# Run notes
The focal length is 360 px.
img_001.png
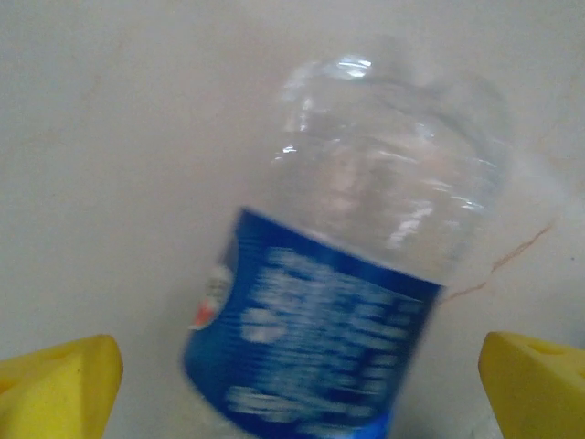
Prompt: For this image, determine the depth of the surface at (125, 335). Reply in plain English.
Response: From the look of it, the surface at (125, 335) is 13.0 centimeters from the camera.

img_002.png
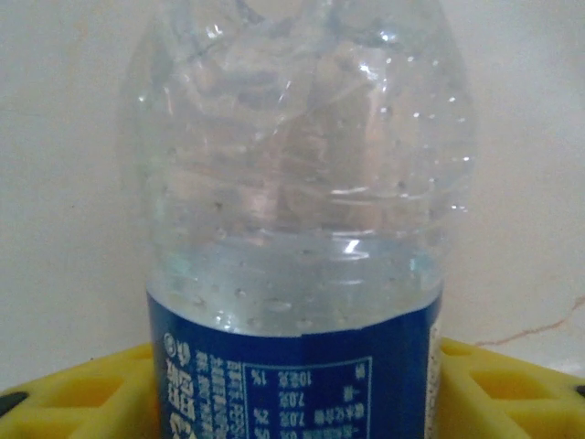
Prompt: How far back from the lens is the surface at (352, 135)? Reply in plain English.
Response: Measured from the camera, the surface at (352, 135) is 9.8 centimeters away.

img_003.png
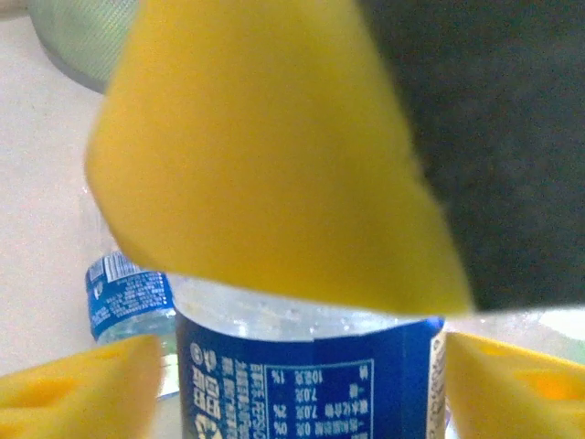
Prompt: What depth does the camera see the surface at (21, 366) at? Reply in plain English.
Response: The camera sees the surface at (21, 366) at a depth of 22.5 centimeters.

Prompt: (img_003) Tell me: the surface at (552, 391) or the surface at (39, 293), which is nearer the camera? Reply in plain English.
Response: Between the surface at (552, 391) and the surface at (39, 293), the one closer to the camera is the surface at (552, 391).

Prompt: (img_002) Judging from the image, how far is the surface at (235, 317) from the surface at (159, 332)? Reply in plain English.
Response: In the real scene, the surface at (235, 317) and the surface at (159, 332) are separated by 1.6 centimeters, point to point.

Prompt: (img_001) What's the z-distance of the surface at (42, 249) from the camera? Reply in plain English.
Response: Along the camera's viewing axis, the surface at (42, 249) is 13.2 centimeters out.

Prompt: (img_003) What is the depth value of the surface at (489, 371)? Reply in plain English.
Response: Along the camera's viewing axis, the surface at (489, 371) is 7.6 centimeters out.

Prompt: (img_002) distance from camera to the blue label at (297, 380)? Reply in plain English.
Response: Seen from the camera, the blue label at (297, 380) lies at a depth of 5.6 centimeters.

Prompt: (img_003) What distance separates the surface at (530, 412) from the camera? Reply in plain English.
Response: The range from the camera to the surface at (530, 412) is 6.3 centimeters.

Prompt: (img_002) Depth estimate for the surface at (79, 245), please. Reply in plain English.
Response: The picture puts the surface at (79, 245) at a depth of 10.4 centimeters.

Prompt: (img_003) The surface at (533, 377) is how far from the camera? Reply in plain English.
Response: The depth at the surface at (533, 377) is 6.7 centimeters.

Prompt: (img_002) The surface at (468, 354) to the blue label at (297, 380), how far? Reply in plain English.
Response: The 3D distance between the surface at (468, 354) and the blue label at (297, 380) comes to 4.3 centimeters.

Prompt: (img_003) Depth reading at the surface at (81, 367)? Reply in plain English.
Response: From where the picture was taken, the surface at (81, 367) is about 7.3 centimeters away.

